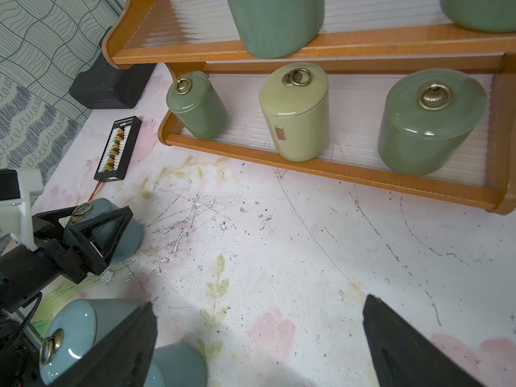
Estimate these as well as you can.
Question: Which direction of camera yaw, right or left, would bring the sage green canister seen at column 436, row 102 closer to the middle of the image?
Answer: right

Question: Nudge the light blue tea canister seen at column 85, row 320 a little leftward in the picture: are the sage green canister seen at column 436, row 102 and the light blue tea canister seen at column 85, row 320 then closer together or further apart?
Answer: further apart

